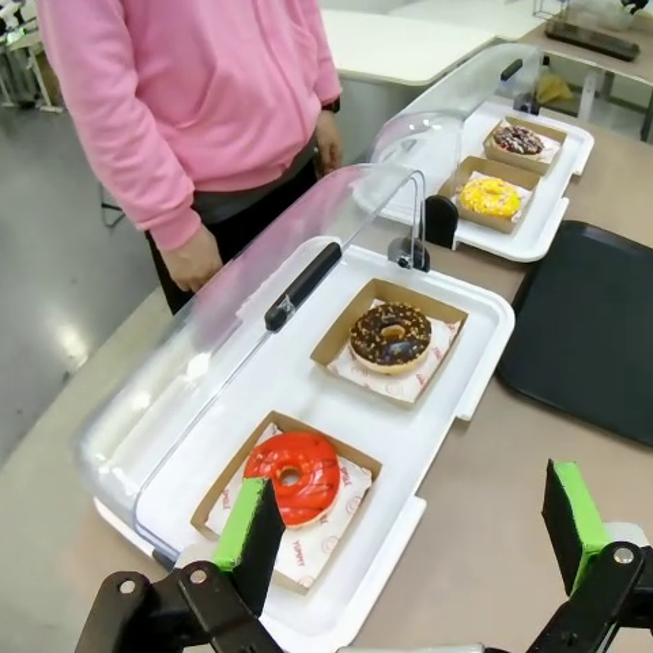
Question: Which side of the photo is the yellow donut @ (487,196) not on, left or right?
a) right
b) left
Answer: b) left

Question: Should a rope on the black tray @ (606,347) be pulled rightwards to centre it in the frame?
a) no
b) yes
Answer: a) no

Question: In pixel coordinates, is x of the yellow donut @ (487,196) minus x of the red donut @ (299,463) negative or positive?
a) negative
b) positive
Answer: b) positive

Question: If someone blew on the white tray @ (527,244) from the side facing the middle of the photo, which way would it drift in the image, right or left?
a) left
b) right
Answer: b) right

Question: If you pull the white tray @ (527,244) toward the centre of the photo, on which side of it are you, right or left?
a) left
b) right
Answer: a) left

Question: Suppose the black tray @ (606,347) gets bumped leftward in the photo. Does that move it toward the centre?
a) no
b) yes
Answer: b) yes

